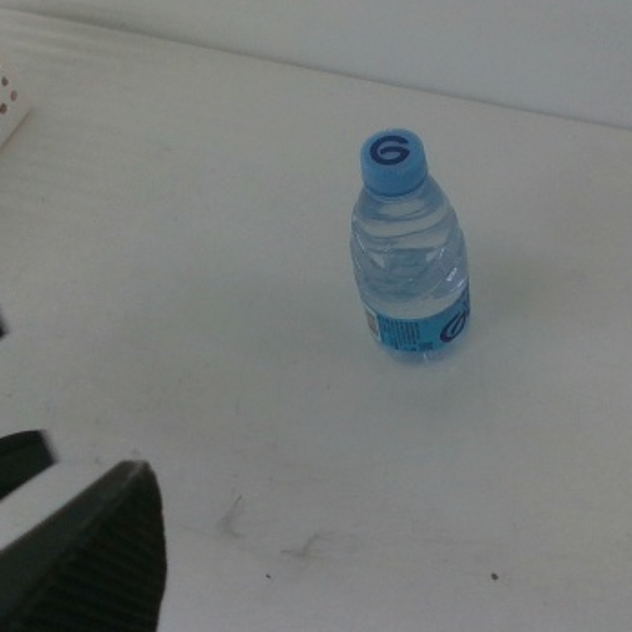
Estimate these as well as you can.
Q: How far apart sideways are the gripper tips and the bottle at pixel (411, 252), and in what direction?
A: It comes to 0.6 inches to the right.
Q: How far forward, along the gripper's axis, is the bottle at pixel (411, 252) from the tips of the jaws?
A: Looks like 11.5 inches.
